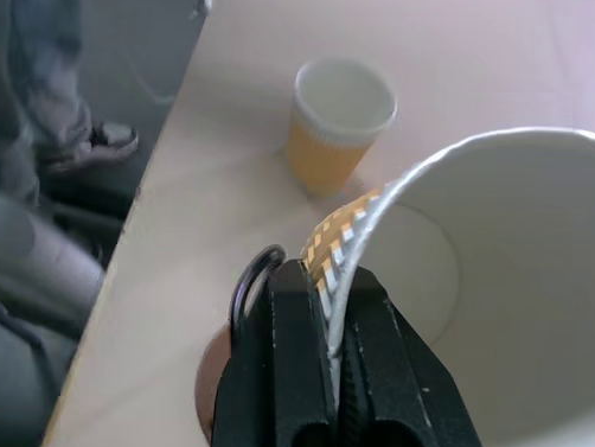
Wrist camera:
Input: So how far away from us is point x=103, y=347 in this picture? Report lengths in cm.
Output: Estimated at 28.1 cm.
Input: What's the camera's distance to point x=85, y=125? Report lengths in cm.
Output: About 96.4 cm.
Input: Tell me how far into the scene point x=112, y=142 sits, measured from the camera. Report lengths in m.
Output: It's about 1.022 m away.
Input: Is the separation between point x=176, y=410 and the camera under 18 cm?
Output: Nope.
